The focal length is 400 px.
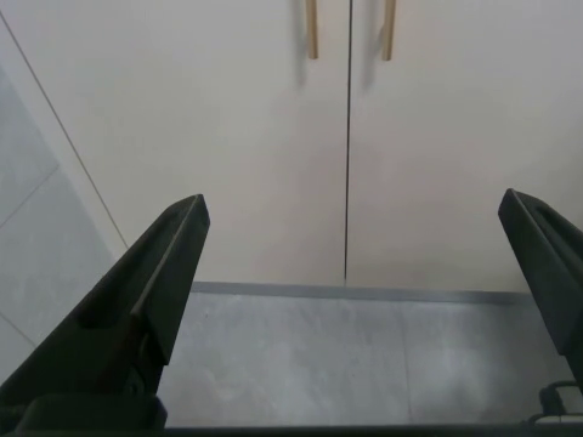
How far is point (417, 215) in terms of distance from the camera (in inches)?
22.90

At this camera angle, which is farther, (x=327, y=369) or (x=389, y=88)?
(x=327, y=369)

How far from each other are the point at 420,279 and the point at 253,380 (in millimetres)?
352

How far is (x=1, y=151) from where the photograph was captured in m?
0.51

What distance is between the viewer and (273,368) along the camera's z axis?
729 millimetres

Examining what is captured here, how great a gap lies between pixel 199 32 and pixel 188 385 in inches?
22.83

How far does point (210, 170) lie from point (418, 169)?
0.28 meters

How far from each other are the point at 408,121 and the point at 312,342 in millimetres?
470

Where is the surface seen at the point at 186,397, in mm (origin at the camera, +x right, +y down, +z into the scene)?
(-183, 313, 701)

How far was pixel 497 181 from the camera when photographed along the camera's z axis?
0.52m

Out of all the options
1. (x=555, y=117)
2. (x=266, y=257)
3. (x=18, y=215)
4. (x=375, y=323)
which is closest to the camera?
(x=555, y=117)

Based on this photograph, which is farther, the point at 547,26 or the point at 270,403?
the point at 270,403

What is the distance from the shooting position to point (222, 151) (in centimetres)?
53.5

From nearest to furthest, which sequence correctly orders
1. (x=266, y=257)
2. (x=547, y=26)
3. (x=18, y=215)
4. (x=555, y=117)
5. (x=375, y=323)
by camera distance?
(x=547, y=26) → (x=555, y=117) → (x=18, y=215) → (x=266, y=257) → (x=375, y=323)

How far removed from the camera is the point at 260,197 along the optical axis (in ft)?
1.92

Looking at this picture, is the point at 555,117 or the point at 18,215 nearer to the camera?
the point at 555,117

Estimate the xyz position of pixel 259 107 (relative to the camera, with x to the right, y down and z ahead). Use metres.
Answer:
(-0.038, -0.135, 0.483)

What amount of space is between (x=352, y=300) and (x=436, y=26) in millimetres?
565

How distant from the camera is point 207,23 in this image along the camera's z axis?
42.2cm

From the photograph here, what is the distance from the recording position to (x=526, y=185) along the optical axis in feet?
1.72

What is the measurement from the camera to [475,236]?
60.0 cm

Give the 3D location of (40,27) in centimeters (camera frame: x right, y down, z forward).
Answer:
(-26.8, -20.5, 44.5)

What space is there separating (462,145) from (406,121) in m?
0.08
